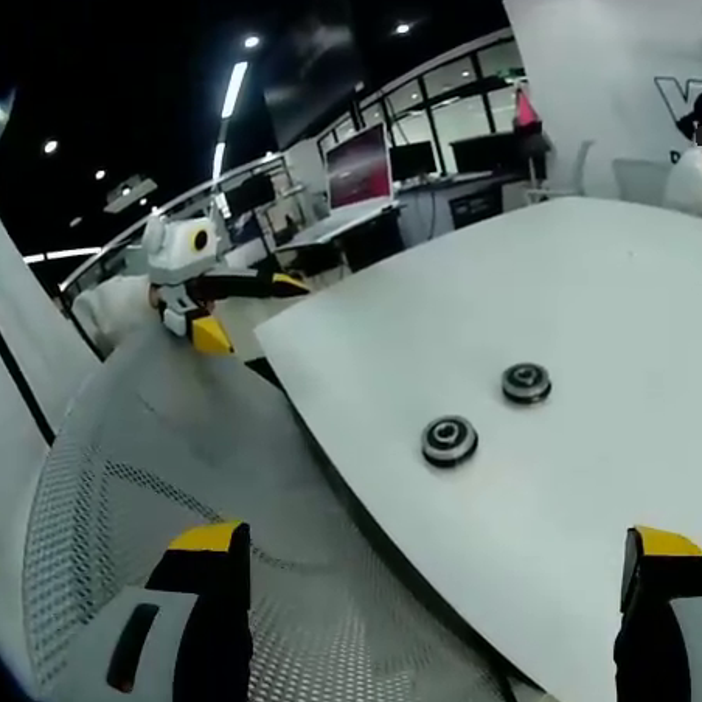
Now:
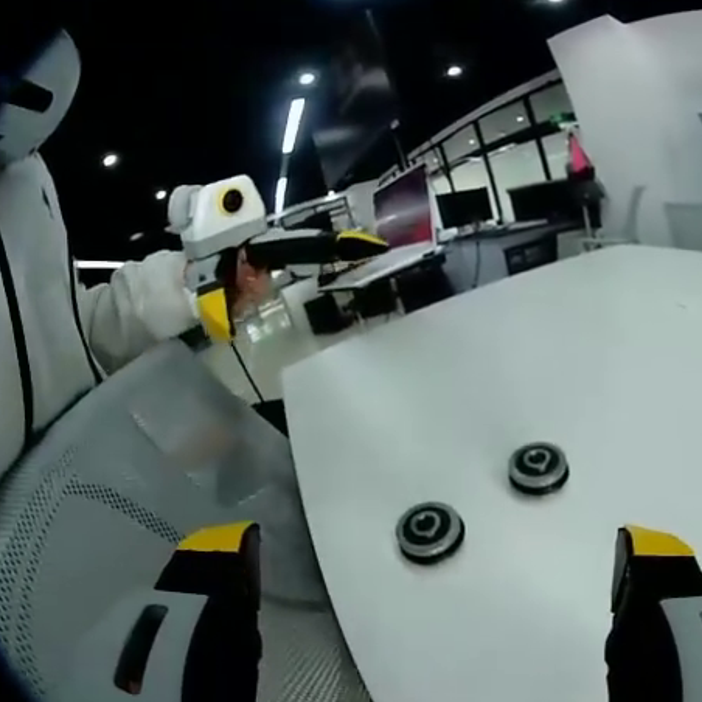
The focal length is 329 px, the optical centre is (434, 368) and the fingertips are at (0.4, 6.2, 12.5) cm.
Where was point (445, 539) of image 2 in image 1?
[463, 445]
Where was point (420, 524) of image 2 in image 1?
[441, 432]
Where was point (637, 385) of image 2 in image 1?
[599, 319]
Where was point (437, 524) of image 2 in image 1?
[456, 432]
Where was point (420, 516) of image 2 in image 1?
[441, 426]
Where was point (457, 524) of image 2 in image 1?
[471, 432]
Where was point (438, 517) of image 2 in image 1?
[457, 427]
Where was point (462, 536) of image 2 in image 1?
[476, 442]
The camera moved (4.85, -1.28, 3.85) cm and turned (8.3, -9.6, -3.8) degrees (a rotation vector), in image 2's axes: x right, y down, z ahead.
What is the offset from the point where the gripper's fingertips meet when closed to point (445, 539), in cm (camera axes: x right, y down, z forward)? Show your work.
In image 1: (463, 445)
Lens distortion: large, but it mostly cancels out here
Without the rotation = (463, 445) rotated by (-8.3, 9.6, 3.8) degrees = (515, 504)
Disparity in x = 515 - 445 = 70 px
Pixels from centre = 515 - 434 = 81 px
Depth = (focal length × move right - pixels from centre × move ahead) / disparity = (329 × 4.85 - 81 × 3.85) / 70 = (1595.65 - 311.85) / 70 = 1283.8 / 70 = 18.3 cm
Right of the camera ≈ 0.7 cm
Down from the camera ≈ 10.5 cm
From the fingertips = (right, down, depth) - fingertips = (0.7, 10.5, 18.3) - (0.4, 6.2, 12.5) = (0.3, 4.3, 5.8) cm
Between the fingers? no
